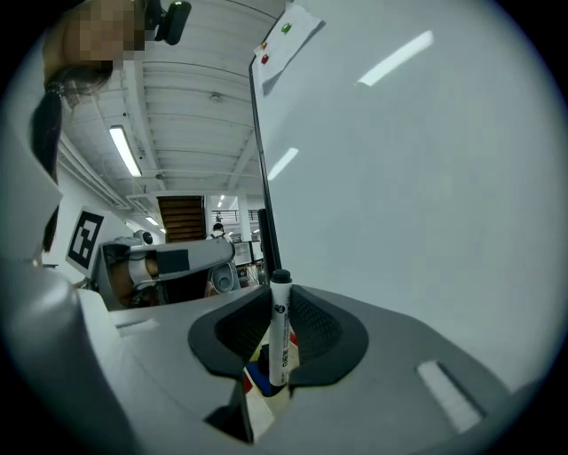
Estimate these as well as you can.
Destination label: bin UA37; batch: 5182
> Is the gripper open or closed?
The gripper is closed around a pen-like object.
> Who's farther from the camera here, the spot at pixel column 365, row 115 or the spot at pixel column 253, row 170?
spot at pixel column 253, row 170
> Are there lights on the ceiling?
Yes, there are lights on the ceiling.
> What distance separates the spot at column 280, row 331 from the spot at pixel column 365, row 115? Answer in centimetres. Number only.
19.7
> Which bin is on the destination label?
The destination label says bin UA37.
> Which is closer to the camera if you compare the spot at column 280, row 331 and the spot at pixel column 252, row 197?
spot at column 280, row 331
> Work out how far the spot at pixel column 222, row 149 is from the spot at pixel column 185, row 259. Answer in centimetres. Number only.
244.6
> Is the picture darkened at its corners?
Yes, the corners of the picture are dark.
